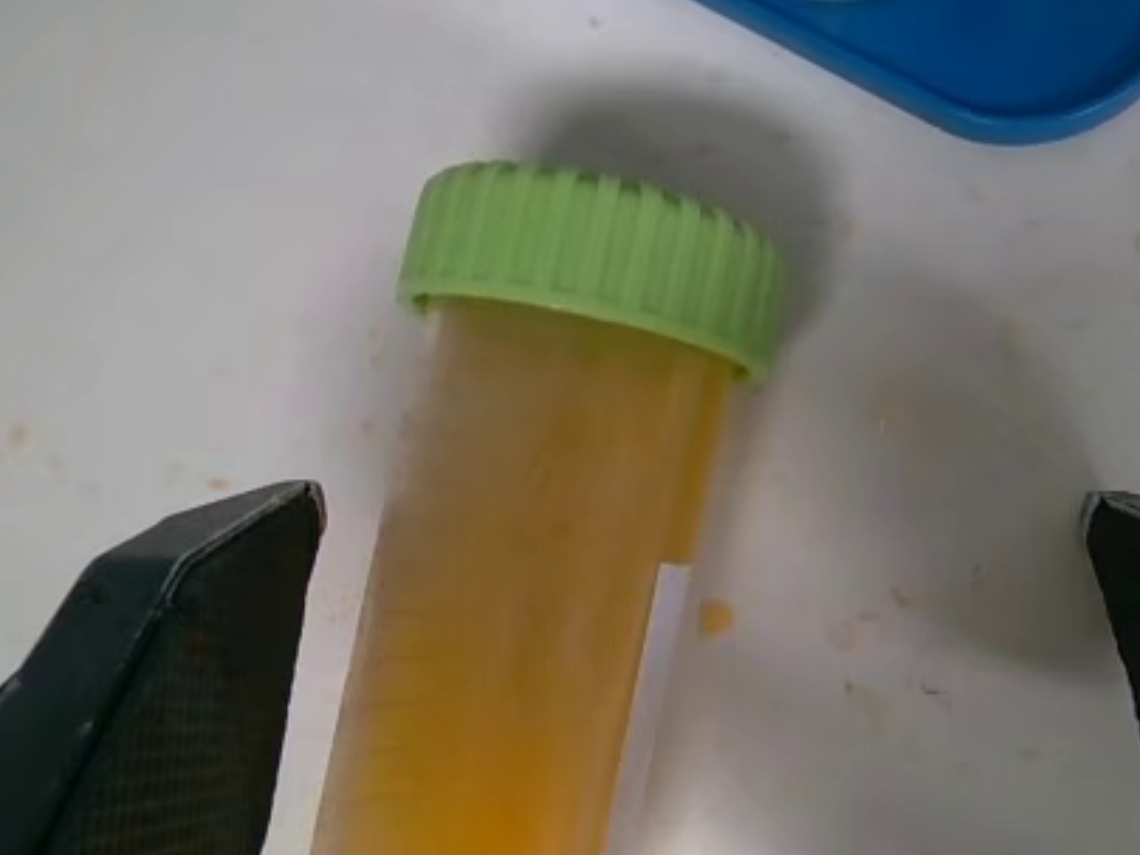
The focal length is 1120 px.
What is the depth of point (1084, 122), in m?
0.109
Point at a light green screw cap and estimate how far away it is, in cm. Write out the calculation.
Location: (613, 249)
Edge pixels: (416, 222), (781, 299)
Span in pixels = sqrt((781 - 416)^2 + (299 - 222)^2) = 373 px
Actual span ≈ 3.4 cm
Depth = focal length * actual span / span in pixels = 1120 * 3.4 / 373 = 10.2 cm
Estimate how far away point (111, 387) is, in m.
0.136
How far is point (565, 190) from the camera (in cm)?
9.4
